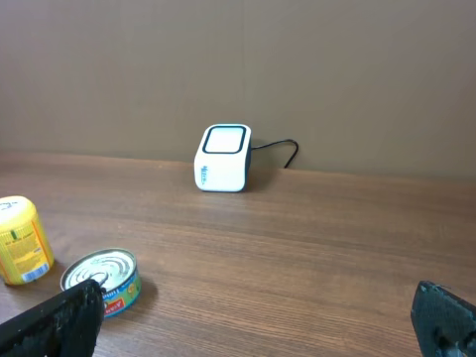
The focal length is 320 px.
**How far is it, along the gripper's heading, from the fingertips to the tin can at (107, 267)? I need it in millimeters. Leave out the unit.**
197

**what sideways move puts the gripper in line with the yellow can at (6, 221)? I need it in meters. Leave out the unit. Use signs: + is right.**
-0.267

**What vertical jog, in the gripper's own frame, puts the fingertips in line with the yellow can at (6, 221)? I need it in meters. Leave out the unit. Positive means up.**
-0.111

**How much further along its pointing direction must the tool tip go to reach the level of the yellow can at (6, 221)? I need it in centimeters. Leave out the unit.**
21.3

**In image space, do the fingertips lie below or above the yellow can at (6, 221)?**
below

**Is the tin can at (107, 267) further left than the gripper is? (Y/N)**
Y

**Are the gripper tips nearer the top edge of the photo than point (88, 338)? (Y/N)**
Y

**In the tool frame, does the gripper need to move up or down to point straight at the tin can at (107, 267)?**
down

